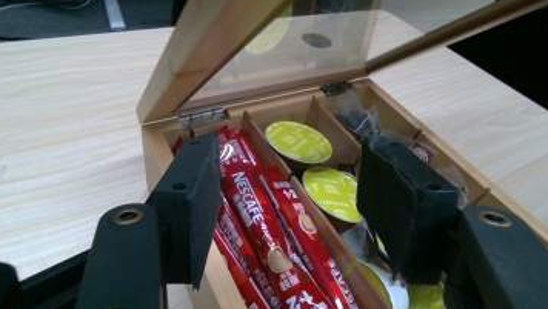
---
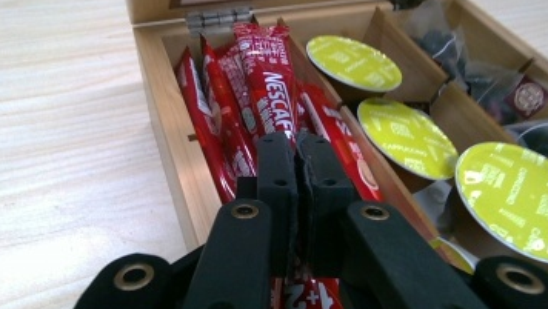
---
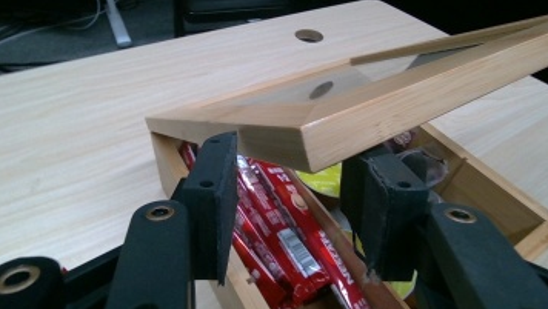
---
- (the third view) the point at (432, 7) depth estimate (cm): 126
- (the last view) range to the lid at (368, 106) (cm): 9
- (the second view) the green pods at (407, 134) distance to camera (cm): 15
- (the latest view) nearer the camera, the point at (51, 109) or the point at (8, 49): point at (51, 109)
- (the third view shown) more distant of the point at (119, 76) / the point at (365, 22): point at (365, 22)
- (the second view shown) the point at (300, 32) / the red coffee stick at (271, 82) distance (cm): 8
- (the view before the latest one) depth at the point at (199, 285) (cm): 5
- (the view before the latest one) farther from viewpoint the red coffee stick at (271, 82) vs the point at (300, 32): point at (300, 32)
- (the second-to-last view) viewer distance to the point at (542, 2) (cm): 43
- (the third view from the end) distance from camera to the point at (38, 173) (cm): 28
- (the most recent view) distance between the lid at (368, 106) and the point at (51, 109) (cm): 42
